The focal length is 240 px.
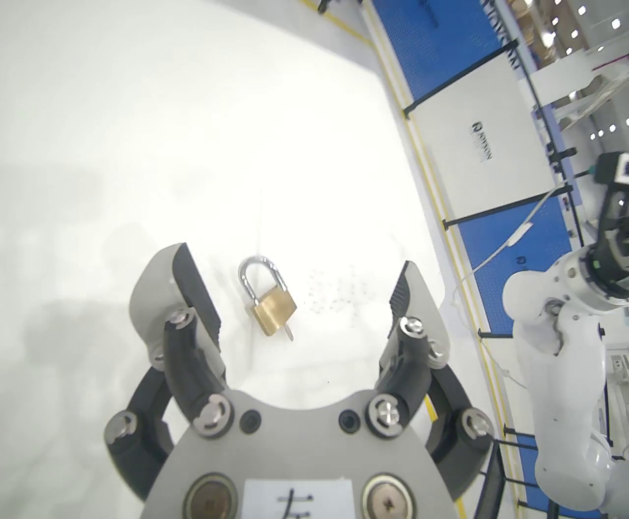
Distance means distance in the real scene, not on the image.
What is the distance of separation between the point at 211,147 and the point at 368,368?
0.344 m

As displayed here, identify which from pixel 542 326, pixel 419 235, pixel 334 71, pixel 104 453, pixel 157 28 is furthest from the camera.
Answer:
pixel 419 235

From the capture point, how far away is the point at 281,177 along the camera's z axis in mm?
282

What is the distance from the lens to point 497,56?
80.96 inches

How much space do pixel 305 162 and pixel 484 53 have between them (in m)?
3.181

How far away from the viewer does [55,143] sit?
146 mm

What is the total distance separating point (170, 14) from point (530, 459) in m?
5.783

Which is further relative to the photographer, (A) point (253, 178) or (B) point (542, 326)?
(B) point (542, 326)

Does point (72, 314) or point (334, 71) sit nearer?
point (72, 314)

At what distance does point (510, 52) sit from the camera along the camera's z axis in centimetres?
197.5

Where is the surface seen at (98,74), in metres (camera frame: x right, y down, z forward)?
(-0.164, -0.146, 0.168)

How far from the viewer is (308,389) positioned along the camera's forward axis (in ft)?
0.852

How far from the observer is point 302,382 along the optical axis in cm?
25.6

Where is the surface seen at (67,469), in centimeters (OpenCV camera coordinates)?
(-14.6, 12.9, 12.4)

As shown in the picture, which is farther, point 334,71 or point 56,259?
point 334,71

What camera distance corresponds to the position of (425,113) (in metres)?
2.683

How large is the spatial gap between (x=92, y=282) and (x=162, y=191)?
0.085 meters

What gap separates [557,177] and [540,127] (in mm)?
501

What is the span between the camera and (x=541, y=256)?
2347 mm

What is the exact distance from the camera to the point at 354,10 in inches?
95.00

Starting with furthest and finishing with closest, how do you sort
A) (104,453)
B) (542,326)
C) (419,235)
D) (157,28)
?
(419,235) > (542,326) > (157,28) > (104,453)

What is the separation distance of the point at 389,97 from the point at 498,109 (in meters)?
1.105

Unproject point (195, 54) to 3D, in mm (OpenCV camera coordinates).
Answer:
(-113, -212, 230)
